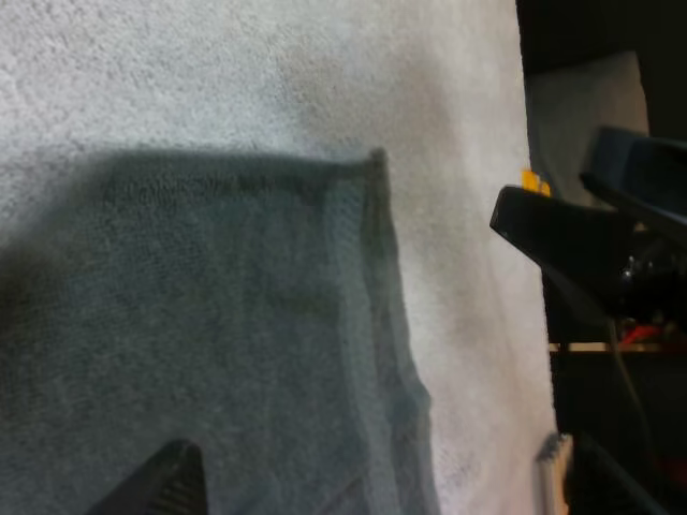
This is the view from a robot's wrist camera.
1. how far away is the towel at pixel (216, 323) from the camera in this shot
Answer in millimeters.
243
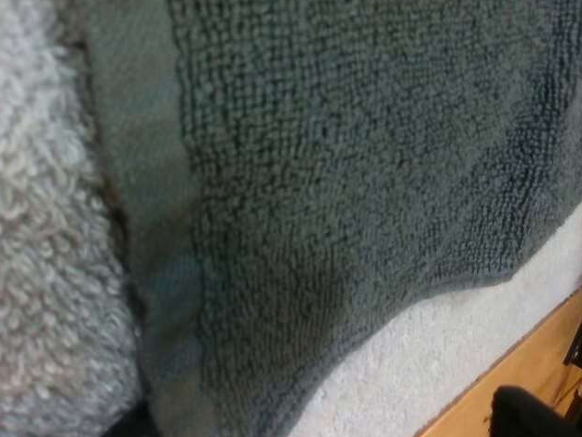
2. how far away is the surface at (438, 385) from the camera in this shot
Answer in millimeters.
230
